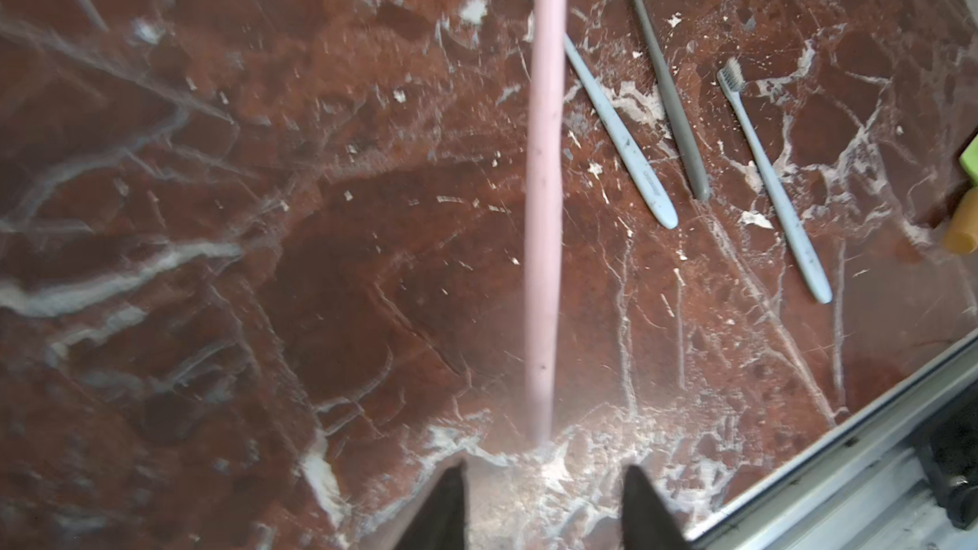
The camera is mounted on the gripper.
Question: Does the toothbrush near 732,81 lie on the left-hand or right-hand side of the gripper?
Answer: Right, as far as I can tell.

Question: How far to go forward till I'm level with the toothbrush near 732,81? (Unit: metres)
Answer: Roughly 0.261 m.

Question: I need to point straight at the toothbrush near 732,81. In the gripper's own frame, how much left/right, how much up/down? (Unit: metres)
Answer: It's 0.144 m right and 0.072 m up in the gripper's frame.

